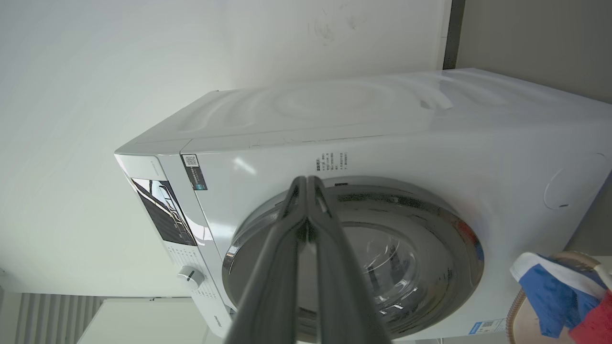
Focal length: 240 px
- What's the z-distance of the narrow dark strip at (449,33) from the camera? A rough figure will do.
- 77 cm
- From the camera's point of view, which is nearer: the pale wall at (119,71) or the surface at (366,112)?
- the surface at (366,112)
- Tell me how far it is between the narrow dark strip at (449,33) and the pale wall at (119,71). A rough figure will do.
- 117 cm
